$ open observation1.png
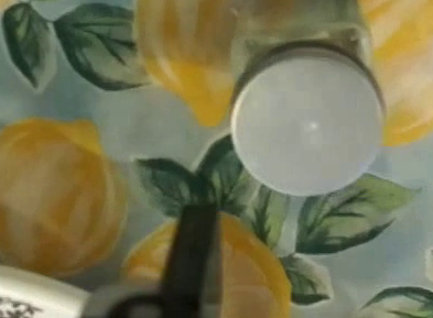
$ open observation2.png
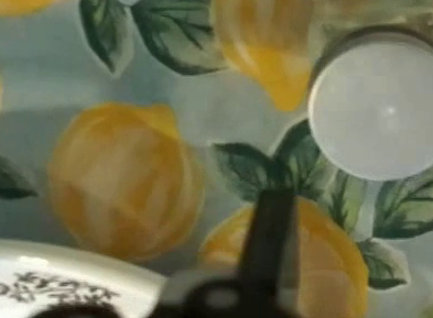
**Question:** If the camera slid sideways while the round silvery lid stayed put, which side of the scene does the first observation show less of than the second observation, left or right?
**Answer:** Left

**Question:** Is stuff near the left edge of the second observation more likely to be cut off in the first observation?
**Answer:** Yes

